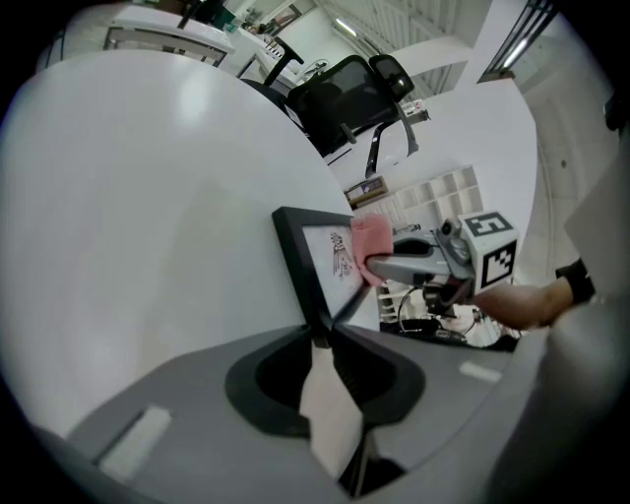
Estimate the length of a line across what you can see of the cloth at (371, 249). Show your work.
Actual span: about 5.3 cm
Endpoints: (352, 251), (392, 248)
Apparent span = sqrt((392 - 352)^2 + (251 - 248)^2) = 40 px
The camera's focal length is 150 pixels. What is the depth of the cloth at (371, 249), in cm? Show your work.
Depth = focal length * actual span / apparent span = 150 * 5.3 / 40 = 19.9 cm
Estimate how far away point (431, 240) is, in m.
0.19
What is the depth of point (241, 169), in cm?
10.2
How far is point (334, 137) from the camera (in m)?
0.79
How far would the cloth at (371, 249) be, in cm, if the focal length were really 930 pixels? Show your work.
Depth = focal length * actual span / apparent span = 930 * 5.3 / 40 = 123.2 cm
